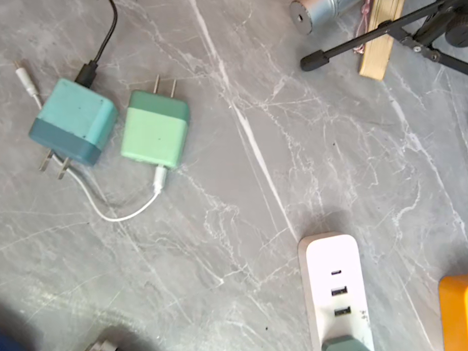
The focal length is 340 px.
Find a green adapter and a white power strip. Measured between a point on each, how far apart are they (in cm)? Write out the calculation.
Green adapter: at (157, 117), depth ≈ 24.3 cm
White power strip: at (327, 251), depth ≈ 25.3 cm
Difference in the image plane ≈ 15.2 cm
Depth difference = 25.3 − 24.3 = 1.0 cm
Straight-line distance = √(difference in the image plane² + depth difference²) = √(15.2² + 1.0²) = 15.2 cm
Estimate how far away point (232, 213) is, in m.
0.271
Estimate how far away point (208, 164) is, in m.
0.271
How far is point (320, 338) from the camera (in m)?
0.249
